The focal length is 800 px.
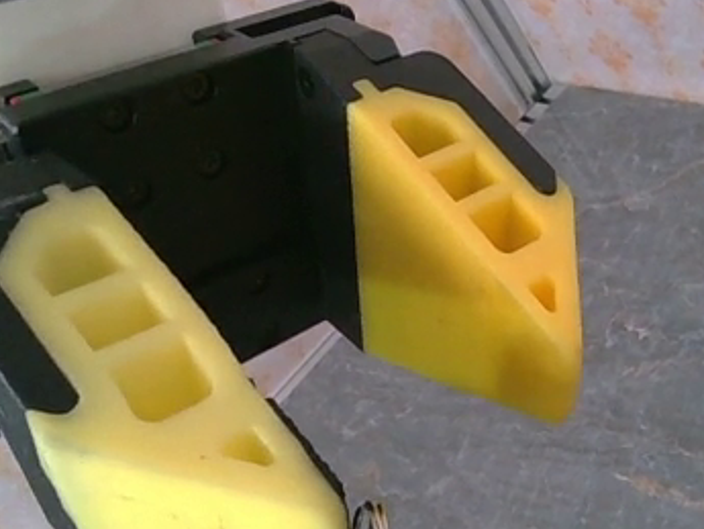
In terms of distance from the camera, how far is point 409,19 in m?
0.849

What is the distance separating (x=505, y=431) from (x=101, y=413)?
528 millimetres

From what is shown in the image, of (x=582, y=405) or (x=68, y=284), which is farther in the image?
(x=582, y=405)

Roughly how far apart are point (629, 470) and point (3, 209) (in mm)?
474

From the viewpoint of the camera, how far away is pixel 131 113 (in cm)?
14.2

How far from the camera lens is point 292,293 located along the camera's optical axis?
180 mm

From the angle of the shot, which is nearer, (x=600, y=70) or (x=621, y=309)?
(x=621, y=309)

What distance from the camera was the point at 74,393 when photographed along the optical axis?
98 millimetres

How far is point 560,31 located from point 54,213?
0.777 metres

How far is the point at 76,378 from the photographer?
100 millimetres

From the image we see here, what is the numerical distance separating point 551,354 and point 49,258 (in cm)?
7.4

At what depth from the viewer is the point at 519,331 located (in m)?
0.124

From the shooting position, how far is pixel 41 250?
4.40 inches

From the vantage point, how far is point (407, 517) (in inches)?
23.49

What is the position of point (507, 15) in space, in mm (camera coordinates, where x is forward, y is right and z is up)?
(861, 166, 264)

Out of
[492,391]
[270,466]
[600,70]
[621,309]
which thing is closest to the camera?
[270,466]

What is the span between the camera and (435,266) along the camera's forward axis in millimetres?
138

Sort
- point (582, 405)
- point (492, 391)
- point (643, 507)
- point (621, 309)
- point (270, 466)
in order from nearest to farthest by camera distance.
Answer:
point (270, 466) < point (492, 391) < point (643, 507) < point (582, 405) < point (621, 309)

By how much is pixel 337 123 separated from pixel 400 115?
12 mm

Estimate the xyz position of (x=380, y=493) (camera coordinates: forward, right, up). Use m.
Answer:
(0.632, 0.023, -0.184)

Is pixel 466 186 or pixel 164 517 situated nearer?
pixel 164 517

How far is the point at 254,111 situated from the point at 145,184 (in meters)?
0.025

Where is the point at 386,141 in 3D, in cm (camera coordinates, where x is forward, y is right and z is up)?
(13.9, 0.6, 2.1)
